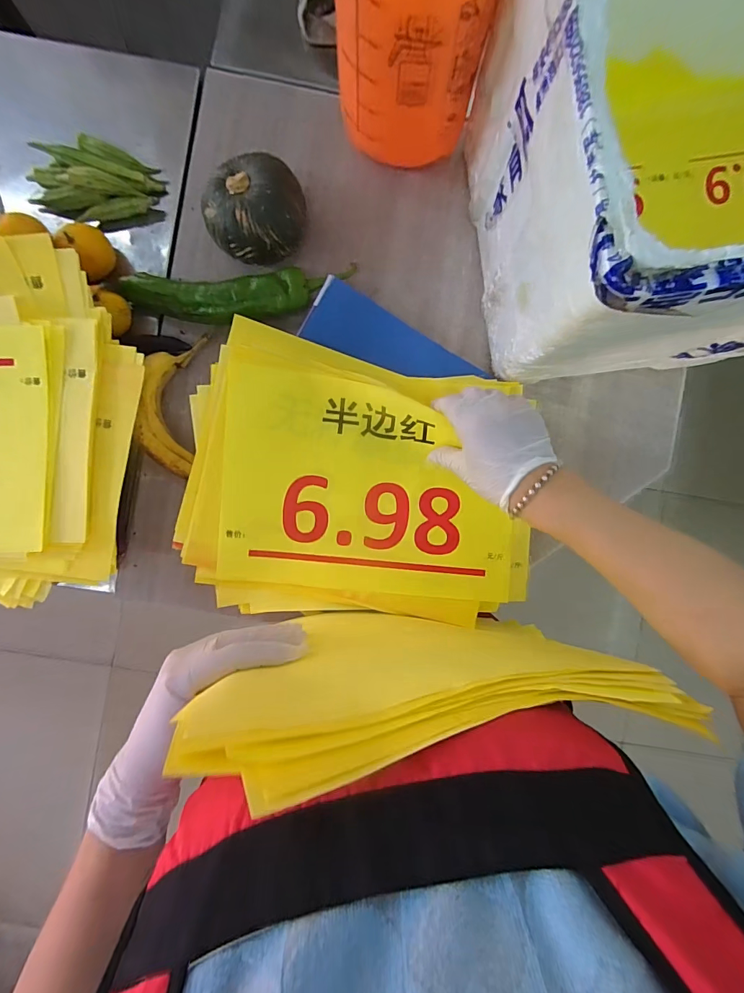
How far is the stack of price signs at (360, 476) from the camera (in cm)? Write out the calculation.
Opposite edges: (173, 532), (529, 532)
Actual size: about 35.6 cm
Size in pixels = 529 - 173 = 356 px
Focal length: about 410 px
Depth = focal length * actual size / size in pixels = 410 * 35.6 / 356 = 41.0 cm
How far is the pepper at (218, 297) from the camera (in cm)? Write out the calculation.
Opposite edges: (110, 288), (325, 280)
Actual size: about 23.2 cm
Size in pixels = sqrt((325 - 110)^2 + (288 - 280)^2) = 215 px
Depth = focal length * actual size / size in pixels = 410 * 23.2 / 215 = 44.2 cm
